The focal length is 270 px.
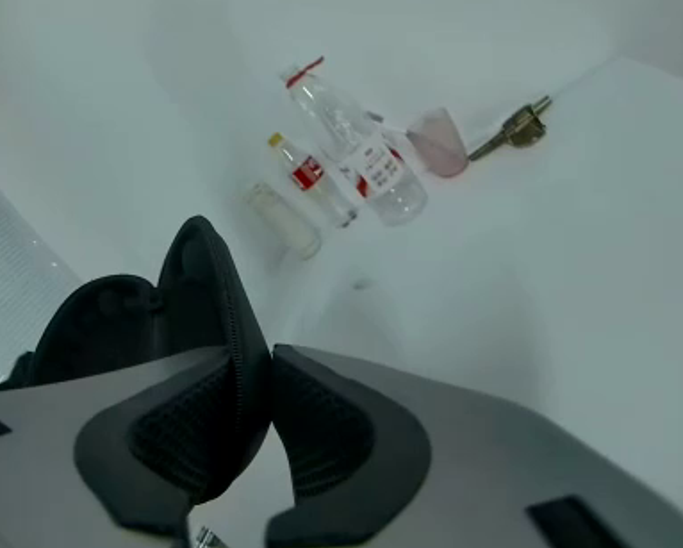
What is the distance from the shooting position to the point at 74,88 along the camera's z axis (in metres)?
0.406

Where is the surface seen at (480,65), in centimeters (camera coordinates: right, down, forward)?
(23.5, -29.7, 33.7)

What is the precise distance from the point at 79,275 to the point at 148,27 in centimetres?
103.6

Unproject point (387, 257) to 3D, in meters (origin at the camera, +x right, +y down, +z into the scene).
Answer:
(0.073, -0.024, 0.436)

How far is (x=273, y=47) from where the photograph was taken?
0.350 metres

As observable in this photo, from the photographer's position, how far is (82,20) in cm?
26.8

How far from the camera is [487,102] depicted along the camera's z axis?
0.378 metres

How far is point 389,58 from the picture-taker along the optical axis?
0.350 metres

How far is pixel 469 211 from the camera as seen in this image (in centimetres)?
37.6

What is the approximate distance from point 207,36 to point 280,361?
0.562 meters

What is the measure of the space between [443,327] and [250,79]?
0.502 metres

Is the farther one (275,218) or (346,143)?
(275,218)

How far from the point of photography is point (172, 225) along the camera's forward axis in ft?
2.344

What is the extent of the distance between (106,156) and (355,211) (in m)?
0.772

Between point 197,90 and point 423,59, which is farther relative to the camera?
point 197,90

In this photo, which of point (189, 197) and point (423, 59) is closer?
point (423, 59)

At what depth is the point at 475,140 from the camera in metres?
0.421

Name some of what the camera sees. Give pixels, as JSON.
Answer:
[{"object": "black glasses case", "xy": [200, 290]}]
